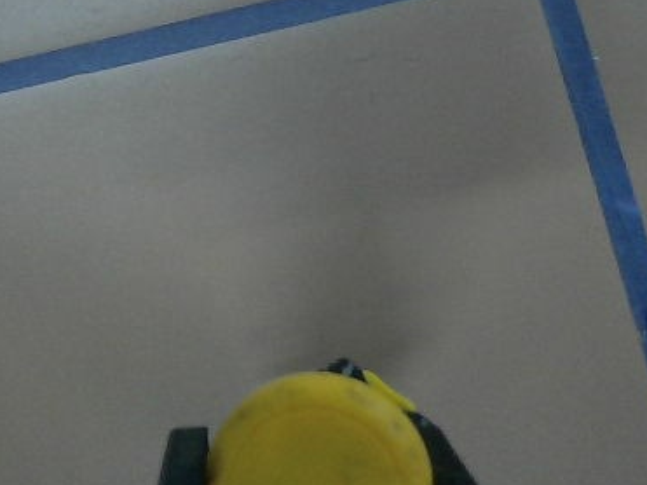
### depth of the point near (320, 482)
0.136 metres.

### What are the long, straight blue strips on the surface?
They look like strips of blue tape.

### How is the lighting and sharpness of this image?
Dim and slightly blurry.

### The spot at pixel (621, 353) — depth?
0.240 metres.

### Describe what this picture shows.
A round yellow object with dark parts beside it sits at the bottom of the view, over a plain greyish-brown surface marked with strips of blue tape.

### I want to know how far the spot at pixel (435, 293) is from the camera.
0.243 metres.

### How far do you reckon the point near (320, 482) is from the spot at pixel (170, 11)?
0.169 metres.

